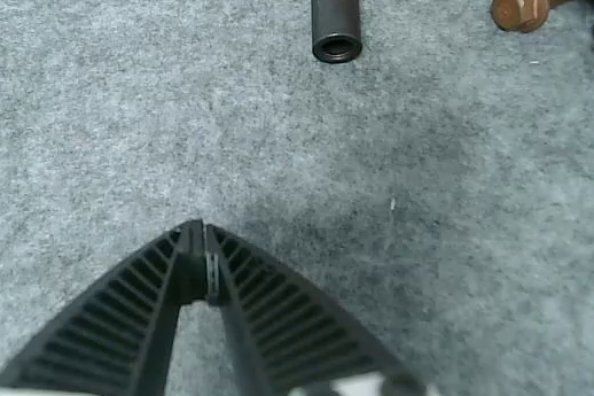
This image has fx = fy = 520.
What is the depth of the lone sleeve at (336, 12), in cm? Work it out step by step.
True size ≈ 1.8 cm
Edge pixels: (311, 14), (359, 12)
Size in pixels = √((359 - 311)² + (14 - 12)²) = 48 px
Depth = focal length · true size / size in pixels = 520 · 1.8 / 48 = 19.5 cm
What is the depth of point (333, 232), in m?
0.17
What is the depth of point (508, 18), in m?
0.19
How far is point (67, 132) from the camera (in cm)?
19.3
